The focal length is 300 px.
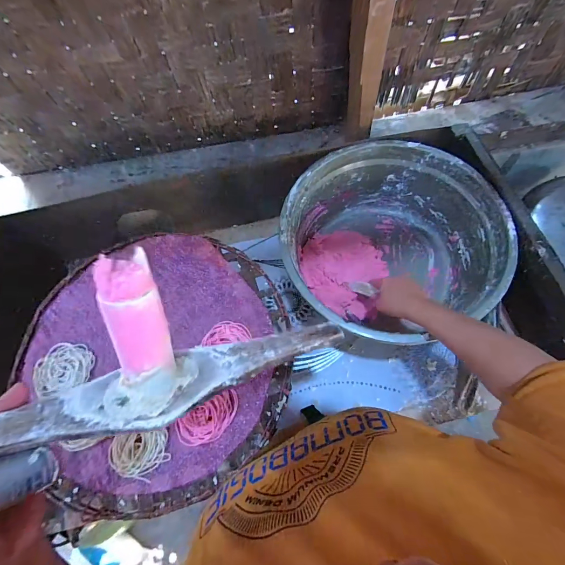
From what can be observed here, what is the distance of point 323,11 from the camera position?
1.711ft

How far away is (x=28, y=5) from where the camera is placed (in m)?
0.47

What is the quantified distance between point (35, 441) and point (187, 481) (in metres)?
0.23

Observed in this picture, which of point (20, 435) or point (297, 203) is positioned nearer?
point (20, 435)

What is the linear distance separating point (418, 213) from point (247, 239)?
1.386 feet

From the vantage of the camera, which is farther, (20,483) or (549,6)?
(549,6)

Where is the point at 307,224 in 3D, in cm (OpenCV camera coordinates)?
(6.0, -12.9, 67.9)

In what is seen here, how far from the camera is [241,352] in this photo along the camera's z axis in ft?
0.88

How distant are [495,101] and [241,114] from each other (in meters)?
0.64

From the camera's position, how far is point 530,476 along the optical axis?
188 mm

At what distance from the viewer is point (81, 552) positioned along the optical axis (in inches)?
43.80

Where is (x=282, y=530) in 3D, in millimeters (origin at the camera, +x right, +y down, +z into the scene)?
(2, 199, 243)

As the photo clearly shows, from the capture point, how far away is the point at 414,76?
673mm

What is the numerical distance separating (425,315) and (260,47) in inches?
21.75

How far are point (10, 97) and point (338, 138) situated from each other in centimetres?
64.1

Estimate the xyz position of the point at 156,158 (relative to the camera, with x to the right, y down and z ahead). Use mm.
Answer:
(-288, -289, 747)

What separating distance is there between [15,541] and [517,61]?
1.11 metres

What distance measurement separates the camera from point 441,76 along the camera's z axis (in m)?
0.69

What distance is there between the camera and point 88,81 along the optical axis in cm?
58.0

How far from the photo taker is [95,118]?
66.0 cm

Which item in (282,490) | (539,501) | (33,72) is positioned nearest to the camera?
(539,501)

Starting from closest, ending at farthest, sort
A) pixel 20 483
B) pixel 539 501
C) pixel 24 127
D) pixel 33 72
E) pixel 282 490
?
pixel 539 501 → pixel 20 483 → pixel 282 490 → pixel 33 72 → pixel 24 127

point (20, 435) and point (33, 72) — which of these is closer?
point (20, 435)
